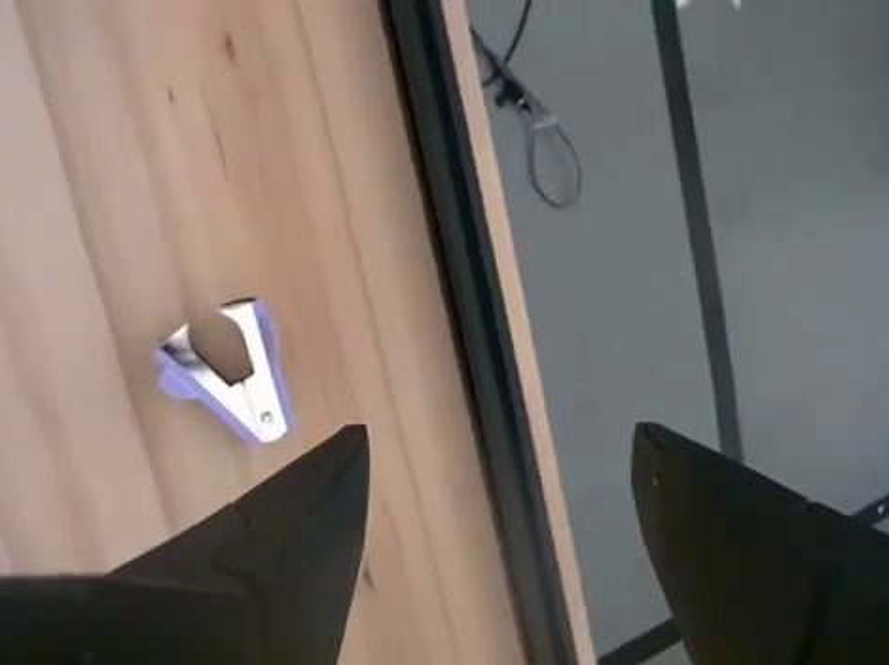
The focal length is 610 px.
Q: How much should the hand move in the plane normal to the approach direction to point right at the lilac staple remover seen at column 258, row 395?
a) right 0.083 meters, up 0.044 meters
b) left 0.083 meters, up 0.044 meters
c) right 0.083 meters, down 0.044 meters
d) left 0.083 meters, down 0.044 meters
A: d) left 0.083 meters, down 0.044 meters
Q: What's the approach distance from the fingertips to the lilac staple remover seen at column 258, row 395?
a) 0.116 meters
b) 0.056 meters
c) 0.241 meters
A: a) 0.116 meters
